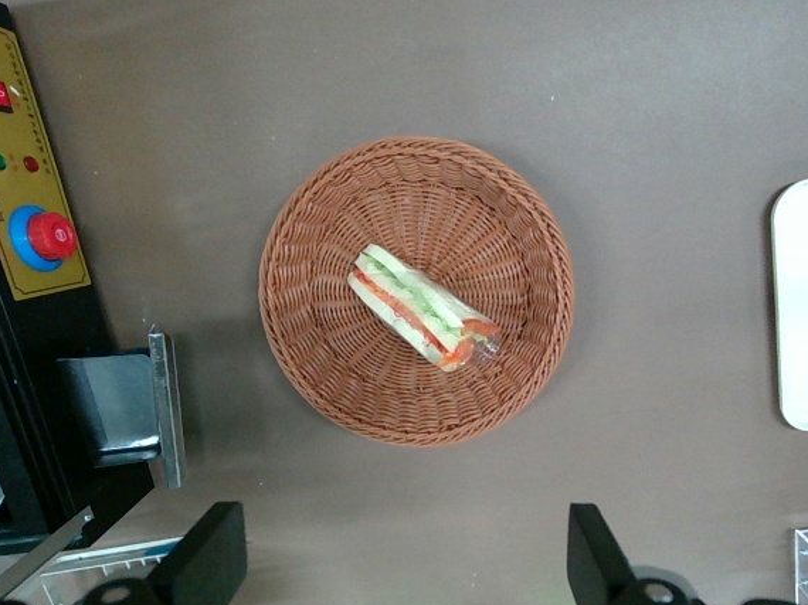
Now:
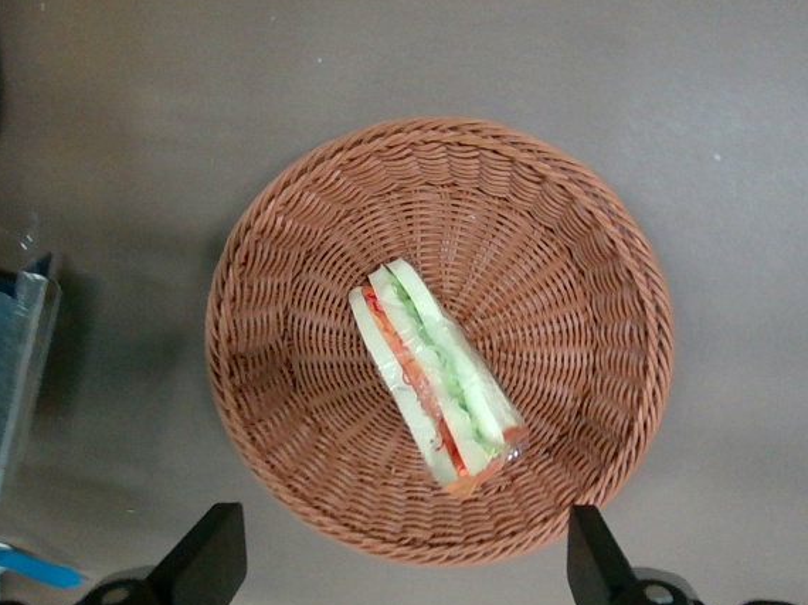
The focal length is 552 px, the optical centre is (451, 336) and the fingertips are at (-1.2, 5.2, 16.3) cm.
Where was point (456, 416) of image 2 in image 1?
[431, 322]
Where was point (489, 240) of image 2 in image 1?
[423, 210]
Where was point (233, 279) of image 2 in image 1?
[271, 296]
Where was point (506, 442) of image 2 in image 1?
[467, 327]
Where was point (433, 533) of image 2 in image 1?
[460, 418]
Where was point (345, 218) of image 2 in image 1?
[326, 232]
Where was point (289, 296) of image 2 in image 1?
[310, 296]
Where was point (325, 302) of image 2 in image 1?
[334, 291]
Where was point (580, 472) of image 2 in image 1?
[540, 340]
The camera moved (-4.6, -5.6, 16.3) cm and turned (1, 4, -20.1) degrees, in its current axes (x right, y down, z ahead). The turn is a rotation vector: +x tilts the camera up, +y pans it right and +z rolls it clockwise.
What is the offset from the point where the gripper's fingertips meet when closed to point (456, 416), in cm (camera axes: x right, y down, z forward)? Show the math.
In image 1: (431, 322)
Lens distortion: small
Corrected for the turn = (431, 322) rotated by (-1, -4, 20.1) degrees = (397, 319)
Disparity in y = 319 - 416 = -97 px
Pixels from centre = 319 - 336 = -17 px
Depth = (focal length · move down - pixels from centre · move ahead) / disparity = (552 · (-5.6) - (-17) · 16.3) / (-97) = (-3091.2 - (-277.1)) / (-97) = -2814.1 / (-97) = 29.0 cm
Right of the camera = (x - centre x) · depth / focal length = (456 - 451) · 29.0 / 552 = 0.3 cm
Down from the camera = (y - centre y) · depth / focal length = (416 - 336) · 29.0 / 552 = 4.2 cm
Offset = (right, down, depth) - fingertips = (0.3, 4.2, 29.0) - (-1.2, 5.2, 16.3) = (1.5, -1.0, 12.7) cm
Is that point where the fingertips would close? no
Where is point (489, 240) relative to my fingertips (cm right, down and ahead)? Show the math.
In image 1: (423, 210)
Lens distortion: small
Corrected for the turn = (423, 210) rotated by (-1, -4, 20.1) degrees = (429, 211)
Disparity in x = 429 - 489 = -60 px
Pixels from centre = 429 - 451 = -22 px
Depth = (focal length · move right - pixels from centre · move ahead) / disparity = (552 · (-4.6) - (-22) · 16.3) / (-60) = (-2539.2 - (-358.6)) / (-60) = -2180.6 / (-60) = 36.3 cm
Right of the camera = (x - centre x) · depth / focal length = (489 - 451) · 36.3 / 552 = 2.5 cm
Down from the camera = (y - centre y) · depth / focal length = (240 - 336) · 36.3 / 552 = -6.3 cm
Offset = (right, down, depth) - fingertips = (2.5, -6.3, 36.3) - (-1.2, 5.2, 16.3) = (3.7, -11.5, 20.0) cm
Is that point where the fingertips would close? no
